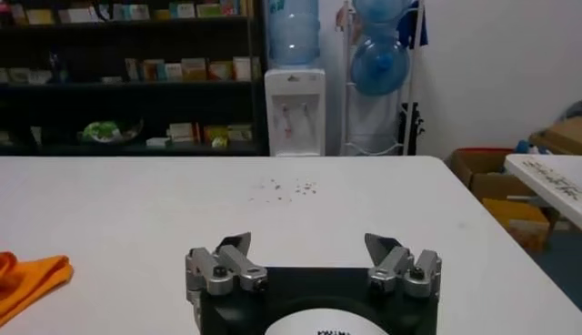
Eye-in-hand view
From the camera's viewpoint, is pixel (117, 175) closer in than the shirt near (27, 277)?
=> No
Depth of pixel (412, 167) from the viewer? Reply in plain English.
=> It's 61.0 cm away.
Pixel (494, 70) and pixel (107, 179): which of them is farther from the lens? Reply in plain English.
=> That's pixel (494, 70).
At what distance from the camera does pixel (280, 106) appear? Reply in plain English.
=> 150.1 cm.
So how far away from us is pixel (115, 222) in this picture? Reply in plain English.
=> Roughly 47.5 cm.
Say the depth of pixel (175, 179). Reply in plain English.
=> About 61.0 cm.
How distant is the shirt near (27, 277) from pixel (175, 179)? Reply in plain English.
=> Close to 28.5 cm.
